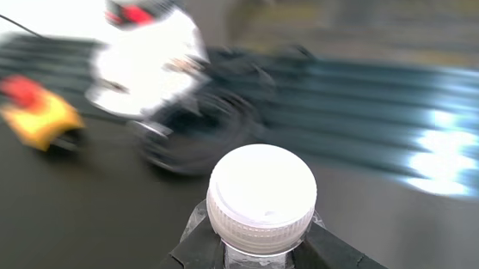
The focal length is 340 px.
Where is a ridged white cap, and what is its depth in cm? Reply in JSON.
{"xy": [261, 193], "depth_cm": 8.3}
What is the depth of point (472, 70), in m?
0.477
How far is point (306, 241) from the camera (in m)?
0.083
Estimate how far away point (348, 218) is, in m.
0.340
